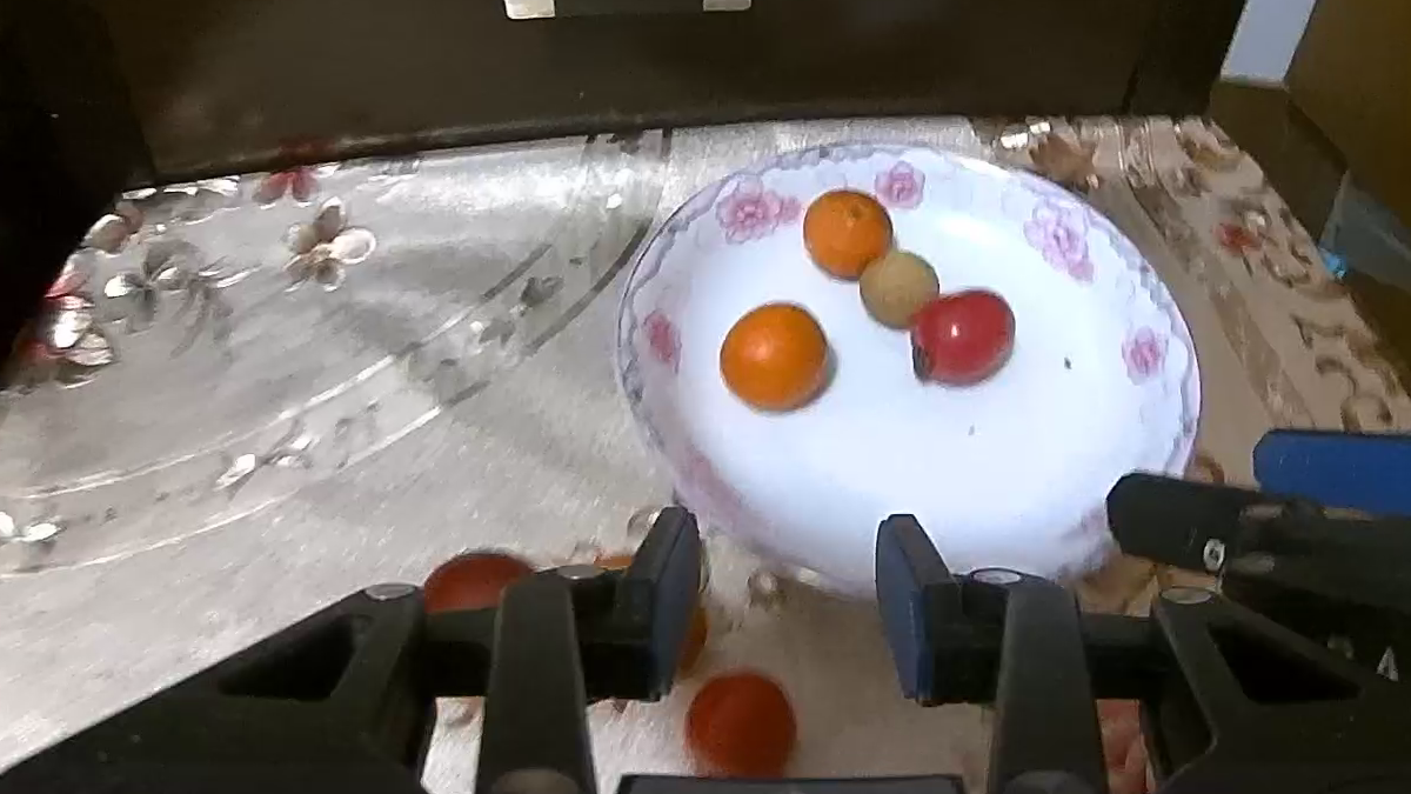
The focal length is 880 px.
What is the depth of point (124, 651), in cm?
19.3
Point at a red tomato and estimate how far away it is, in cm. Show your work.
Location: (961, 332)
Opposite edges: (911, 337), (1014, 337)
Apparent span = 1014 - 911 = 103 px
Physical span ≈ 3.3 cm
Distance from the camera = focal length × physical span / apparent span = 880 × 3.3 / 103 = 28.2 cm
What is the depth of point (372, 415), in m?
0.265
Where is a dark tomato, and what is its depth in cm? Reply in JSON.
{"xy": [739, 725], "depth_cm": 19.2}
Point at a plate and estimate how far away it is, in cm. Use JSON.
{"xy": [1007, 469], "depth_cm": 26.2}
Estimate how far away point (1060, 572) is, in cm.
21.1
